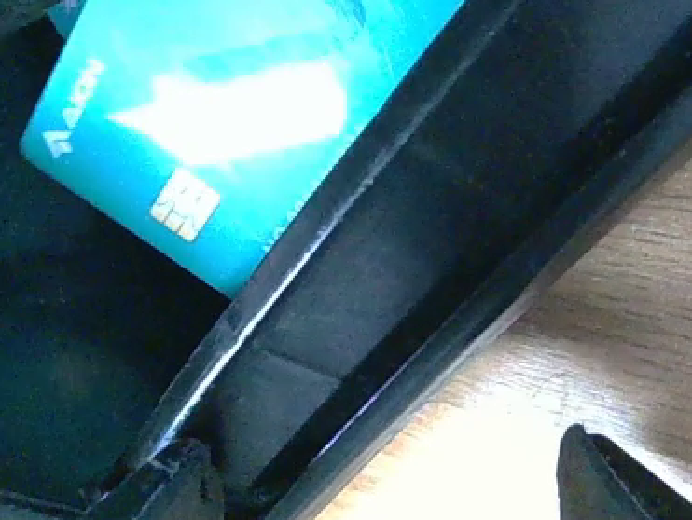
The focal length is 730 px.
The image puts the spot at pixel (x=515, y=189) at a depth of 70 millimetres.
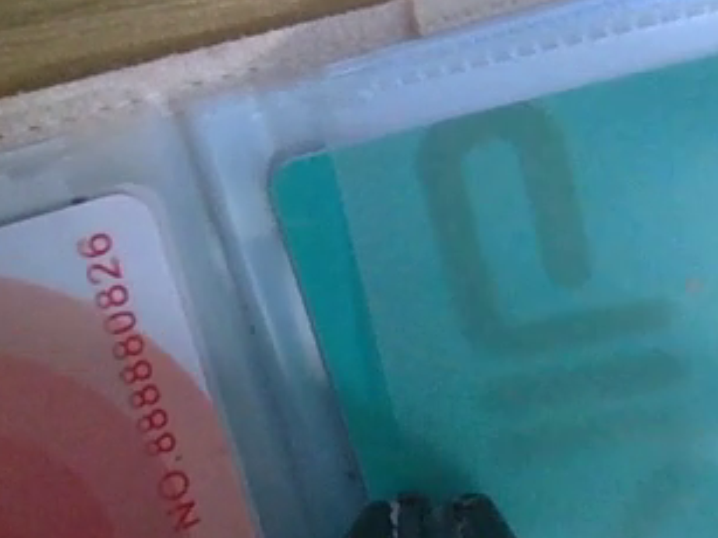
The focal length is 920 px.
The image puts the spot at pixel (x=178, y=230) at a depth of 84 millimetres.
